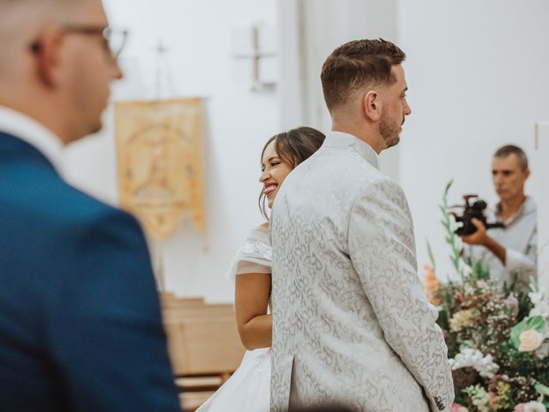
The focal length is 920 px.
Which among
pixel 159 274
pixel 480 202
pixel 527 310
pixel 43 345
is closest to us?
pixel 43 345

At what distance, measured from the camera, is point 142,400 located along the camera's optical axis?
0.97 m

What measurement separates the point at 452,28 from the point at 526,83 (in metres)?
0.74

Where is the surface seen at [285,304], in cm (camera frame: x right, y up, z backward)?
(3, -25, -235)

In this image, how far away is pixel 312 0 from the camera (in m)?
5.24

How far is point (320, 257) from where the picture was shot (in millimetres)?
2238

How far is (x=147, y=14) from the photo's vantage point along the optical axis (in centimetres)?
1070

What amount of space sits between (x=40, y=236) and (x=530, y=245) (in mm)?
4227

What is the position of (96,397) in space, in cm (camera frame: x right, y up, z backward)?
(-18, -20, -95)

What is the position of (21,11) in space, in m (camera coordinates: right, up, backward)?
(-0.28, 0.21, -1.01)

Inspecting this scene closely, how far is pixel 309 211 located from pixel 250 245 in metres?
0.67

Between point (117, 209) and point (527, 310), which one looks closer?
point (117, 209)

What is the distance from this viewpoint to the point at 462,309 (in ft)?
11.7

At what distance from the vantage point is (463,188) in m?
6.09

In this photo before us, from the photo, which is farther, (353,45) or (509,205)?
(509,205)

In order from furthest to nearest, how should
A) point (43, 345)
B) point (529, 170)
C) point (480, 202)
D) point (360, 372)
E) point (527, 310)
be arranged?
1. point (529, 170)
2. point (480, 202)
3. point (527, 310)
4. point (360, 372)
5. point (43, 345)

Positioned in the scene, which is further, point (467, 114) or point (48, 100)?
point (467, 114)

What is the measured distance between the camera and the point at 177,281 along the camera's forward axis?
35.1 feet

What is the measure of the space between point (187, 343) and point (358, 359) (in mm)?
6005

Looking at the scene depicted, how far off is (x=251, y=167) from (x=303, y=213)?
27.0ft

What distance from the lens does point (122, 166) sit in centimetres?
1027

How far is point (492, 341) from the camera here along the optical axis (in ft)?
11.2

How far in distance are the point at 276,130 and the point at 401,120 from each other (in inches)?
319
